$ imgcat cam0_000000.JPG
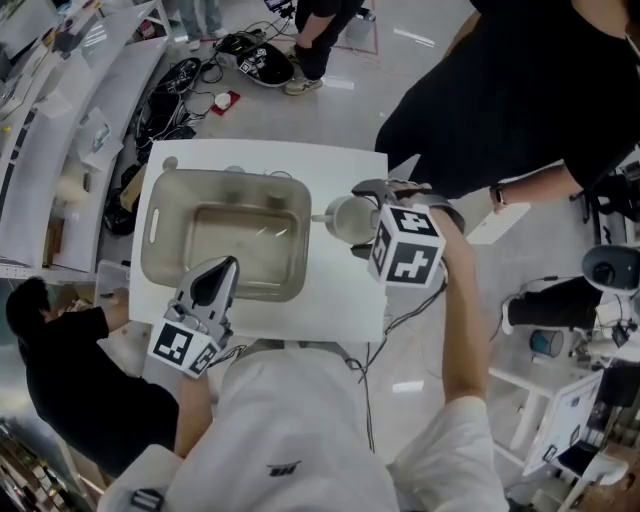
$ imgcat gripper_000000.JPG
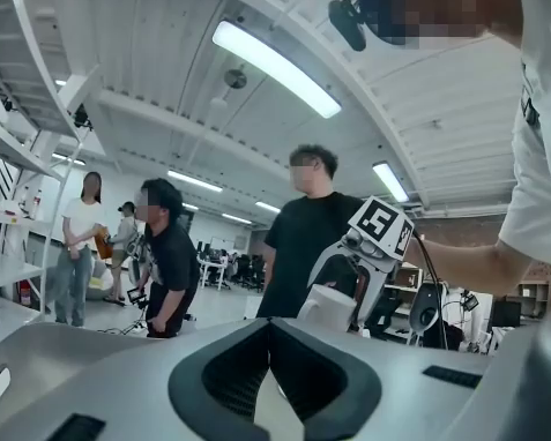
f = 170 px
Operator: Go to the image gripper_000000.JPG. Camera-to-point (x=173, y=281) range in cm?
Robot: 91.6 cm
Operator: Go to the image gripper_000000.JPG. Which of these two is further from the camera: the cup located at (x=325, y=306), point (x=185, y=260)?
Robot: Point (x=185, y=260)
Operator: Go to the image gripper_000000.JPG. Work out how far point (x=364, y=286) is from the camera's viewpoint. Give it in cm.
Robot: 25.9 cm
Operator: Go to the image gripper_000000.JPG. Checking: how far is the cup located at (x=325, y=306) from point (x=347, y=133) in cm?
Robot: 260.9 cm
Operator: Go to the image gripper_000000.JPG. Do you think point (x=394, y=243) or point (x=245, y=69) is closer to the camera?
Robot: Point (x=394, y=243)
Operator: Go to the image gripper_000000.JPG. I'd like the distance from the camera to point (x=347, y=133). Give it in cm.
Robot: 226.1 cm
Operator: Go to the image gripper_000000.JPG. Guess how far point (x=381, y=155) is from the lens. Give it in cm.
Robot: 250.7 cm
